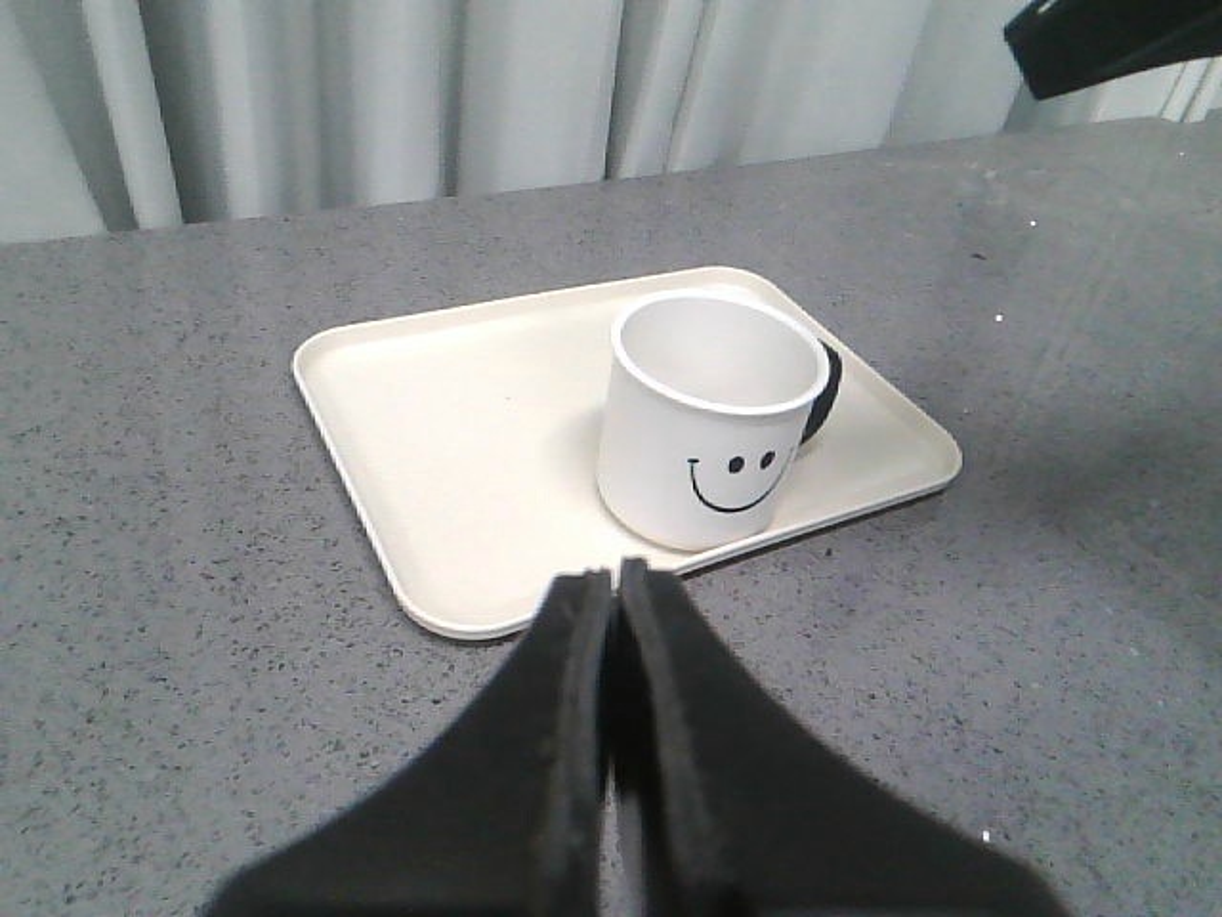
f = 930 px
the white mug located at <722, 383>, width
approximately 3.4 inches
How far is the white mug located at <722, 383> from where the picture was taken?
approximately 17.8 inches
